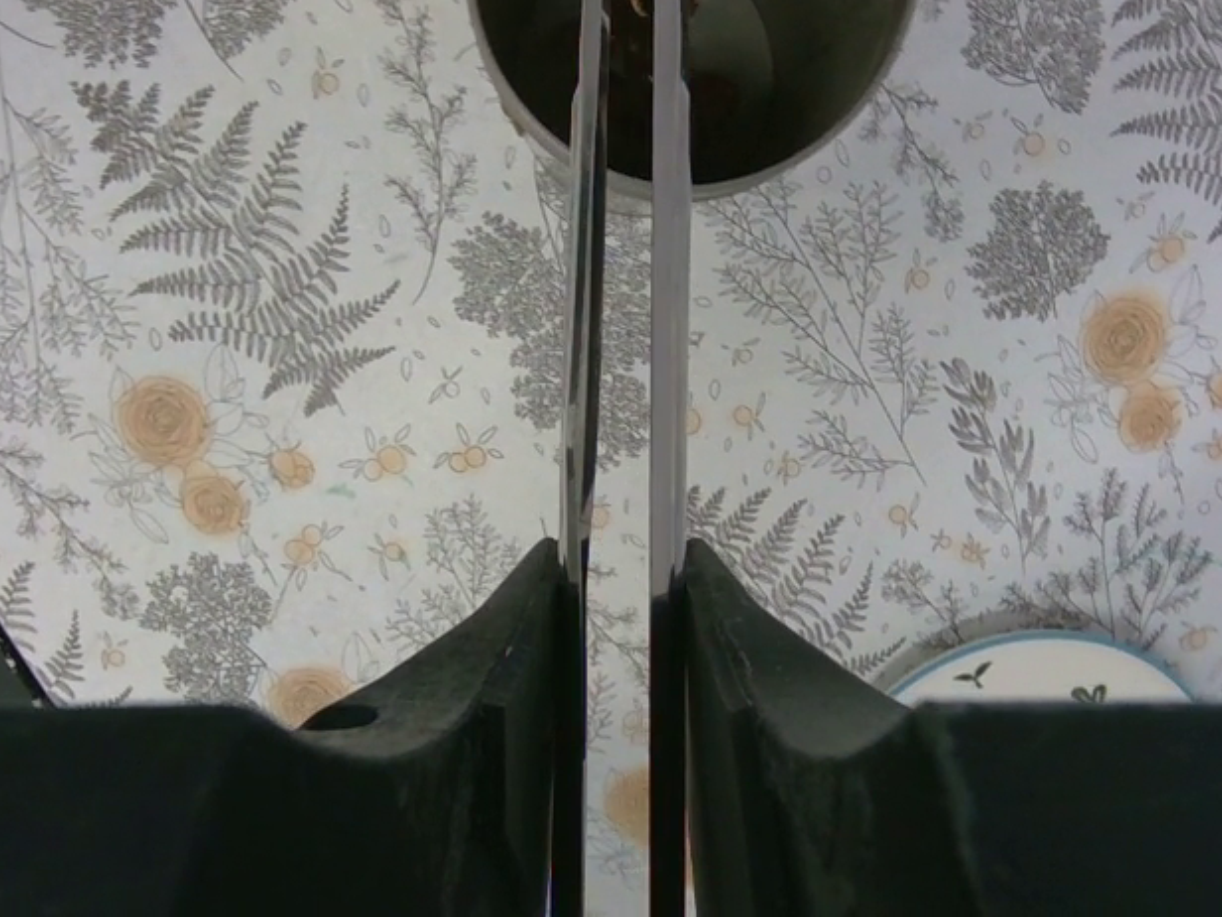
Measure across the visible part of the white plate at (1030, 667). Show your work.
Physical size ≈ 12.0 cm
Opposite edges: (917, 669), (1159, 666)
Apparent size = √((1159 − 917)² + (669 − 666)²) = 242 px
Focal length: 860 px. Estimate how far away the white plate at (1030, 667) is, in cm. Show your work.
Depth = focal length × physical size / apparent size = 860 × 12.0 / 242 = 42.6 cm
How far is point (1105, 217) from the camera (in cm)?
37.2
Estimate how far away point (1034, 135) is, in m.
0.362
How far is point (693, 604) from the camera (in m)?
0.111
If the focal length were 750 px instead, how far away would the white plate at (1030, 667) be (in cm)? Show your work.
Depth = focal length × physical size / apparent size = 750 × 12.0 / 242 = 37.2 cm
